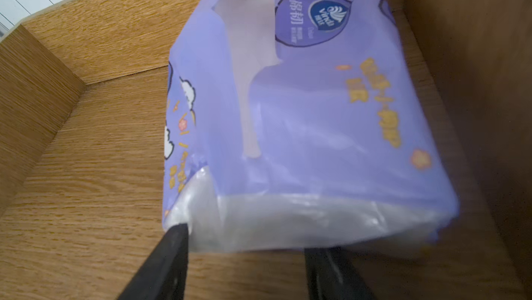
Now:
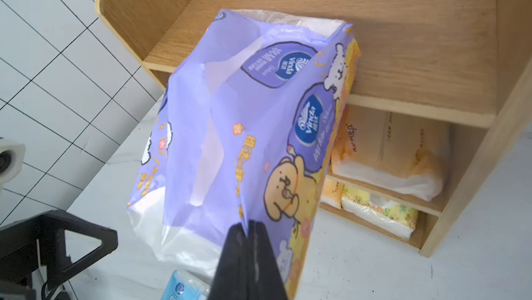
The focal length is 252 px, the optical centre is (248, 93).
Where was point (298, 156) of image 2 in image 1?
moved
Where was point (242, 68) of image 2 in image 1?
moved
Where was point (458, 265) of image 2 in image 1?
out of view
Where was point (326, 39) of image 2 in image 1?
moved
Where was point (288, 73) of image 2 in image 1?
moved
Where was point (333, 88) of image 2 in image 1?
moved
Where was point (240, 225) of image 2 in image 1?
moved
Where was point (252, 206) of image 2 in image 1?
moved
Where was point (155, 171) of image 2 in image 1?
moved
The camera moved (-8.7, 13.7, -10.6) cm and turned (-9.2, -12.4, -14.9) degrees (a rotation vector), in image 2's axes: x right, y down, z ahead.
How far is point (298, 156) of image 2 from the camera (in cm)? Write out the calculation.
Match in image 1: it moved, so can't triangulate
Depth by eye ≈ 10.8 cm
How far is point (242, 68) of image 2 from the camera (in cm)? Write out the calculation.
Match in image 1: it moved, so can't triangulate
Depth by eye ≈ 14.3 cm
